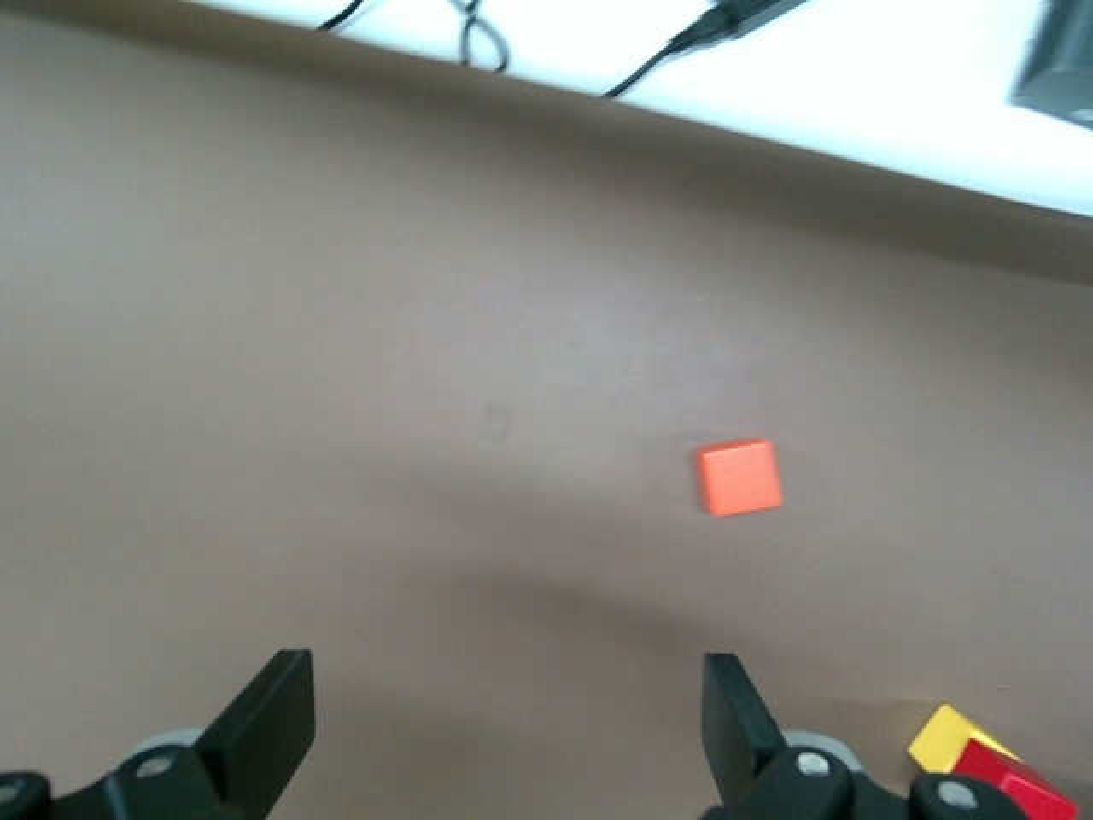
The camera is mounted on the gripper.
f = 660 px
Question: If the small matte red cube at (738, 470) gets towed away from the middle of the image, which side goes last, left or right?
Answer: Left.

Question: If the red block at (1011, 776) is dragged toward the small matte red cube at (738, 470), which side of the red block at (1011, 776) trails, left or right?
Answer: Right.

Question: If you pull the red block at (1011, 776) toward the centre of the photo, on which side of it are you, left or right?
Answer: Left.

